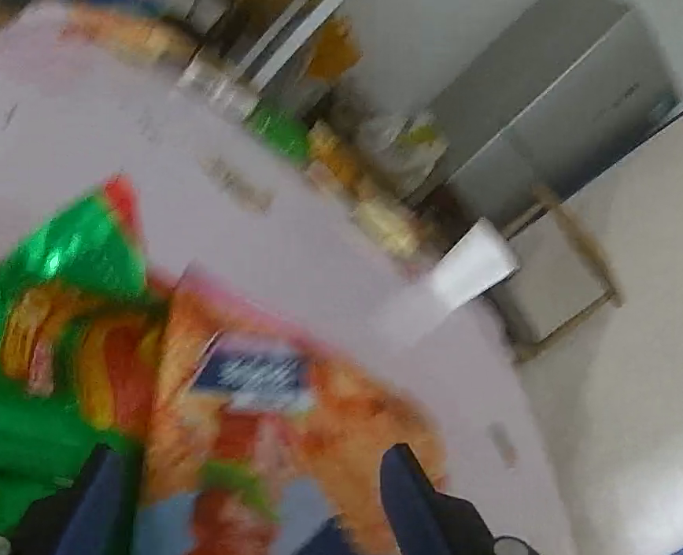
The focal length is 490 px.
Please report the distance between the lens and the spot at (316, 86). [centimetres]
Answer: about 182.7 centimetres
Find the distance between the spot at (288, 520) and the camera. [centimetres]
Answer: about 12.1 centimetres
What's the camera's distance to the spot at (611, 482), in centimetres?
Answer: about 129.0 centimetres
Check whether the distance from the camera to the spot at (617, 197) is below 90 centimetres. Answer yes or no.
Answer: no
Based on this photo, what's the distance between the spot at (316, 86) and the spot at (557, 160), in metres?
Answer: about 1.088 metres
